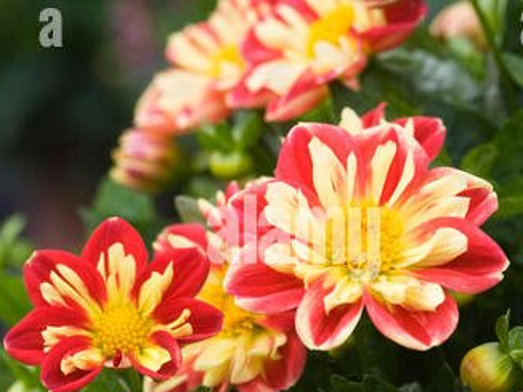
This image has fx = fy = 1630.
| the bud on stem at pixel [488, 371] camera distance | 59.8 cm. |
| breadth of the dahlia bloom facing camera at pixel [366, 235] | 9.1 cm. |
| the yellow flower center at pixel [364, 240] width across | 2.9 cm. |
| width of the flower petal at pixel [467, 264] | 2.4 cm. |
